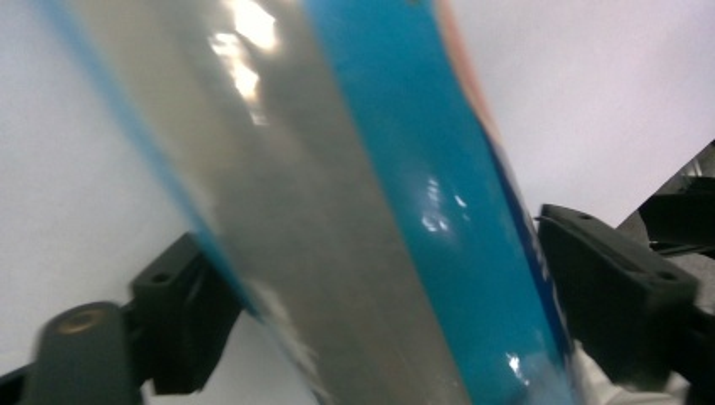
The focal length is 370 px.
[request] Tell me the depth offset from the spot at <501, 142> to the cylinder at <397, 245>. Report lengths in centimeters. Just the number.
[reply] -2.6
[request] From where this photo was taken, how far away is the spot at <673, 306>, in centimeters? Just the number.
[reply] 6.6
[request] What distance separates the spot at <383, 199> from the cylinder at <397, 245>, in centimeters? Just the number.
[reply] 1.2
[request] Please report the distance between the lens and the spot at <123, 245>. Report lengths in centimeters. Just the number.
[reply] 9.3
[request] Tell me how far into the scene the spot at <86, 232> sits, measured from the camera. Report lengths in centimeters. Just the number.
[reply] 9.0
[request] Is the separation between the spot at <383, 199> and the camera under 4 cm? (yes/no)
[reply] no
